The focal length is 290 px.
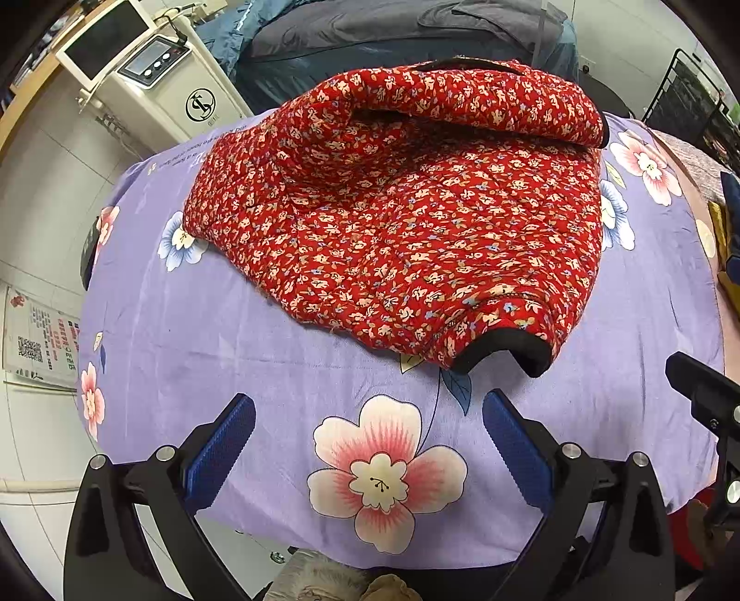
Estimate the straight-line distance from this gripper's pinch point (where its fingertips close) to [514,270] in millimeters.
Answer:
126

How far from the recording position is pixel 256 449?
27.6 centimetres

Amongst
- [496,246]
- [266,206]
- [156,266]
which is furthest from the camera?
[156,266]

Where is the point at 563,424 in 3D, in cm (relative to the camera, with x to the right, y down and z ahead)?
(19.8, 11.5, 22.7)

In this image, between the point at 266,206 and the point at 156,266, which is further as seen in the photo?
the point at 156,266

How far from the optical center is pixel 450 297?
184 millimetres

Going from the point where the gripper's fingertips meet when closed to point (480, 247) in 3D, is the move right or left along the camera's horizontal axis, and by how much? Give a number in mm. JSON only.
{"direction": "right", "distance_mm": 86}

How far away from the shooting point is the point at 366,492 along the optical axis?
245 millimetres

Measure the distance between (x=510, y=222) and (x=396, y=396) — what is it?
190mm

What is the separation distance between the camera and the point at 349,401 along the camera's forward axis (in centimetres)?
27.2

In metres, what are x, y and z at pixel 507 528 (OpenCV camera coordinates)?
(0.143, 0.224, 0.207)

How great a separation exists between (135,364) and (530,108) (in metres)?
0.608

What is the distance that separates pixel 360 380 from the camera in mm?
276

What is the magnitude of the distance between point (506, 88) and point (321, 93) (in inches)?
6.61

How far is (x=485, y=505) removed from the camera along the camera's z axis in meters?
0.220

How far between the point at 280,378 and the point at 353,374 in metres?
0.081

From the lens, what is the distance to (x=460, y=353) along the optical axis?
0.570 feet

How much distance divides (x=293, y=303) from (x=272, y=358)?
68mm

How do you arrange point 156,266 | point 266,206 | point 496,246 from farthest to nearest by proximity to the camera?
point 156,266 → point 266,206 → point 496,246

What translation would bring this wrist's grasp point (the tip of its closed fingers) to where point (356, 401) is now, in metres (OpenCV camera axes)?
(-0.012, 0.052, 0.140)

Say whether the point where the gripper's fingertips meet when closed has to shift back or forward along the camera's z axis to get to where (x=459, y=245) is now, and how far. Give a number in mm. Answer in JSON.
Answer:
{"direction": "forward", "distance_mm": 88}

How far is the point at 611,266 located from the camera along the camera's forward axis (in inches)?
10.06

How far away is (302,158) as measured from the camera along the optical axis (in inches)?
9.49

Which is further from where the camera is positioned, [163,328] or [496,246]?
[163,328]

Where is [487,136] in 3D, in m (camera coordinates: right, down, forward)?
(0.121, -0.181, 0.236)

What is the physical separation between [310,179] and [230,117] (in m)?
0.991

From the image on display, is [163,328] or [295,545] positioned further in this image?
[163,328]
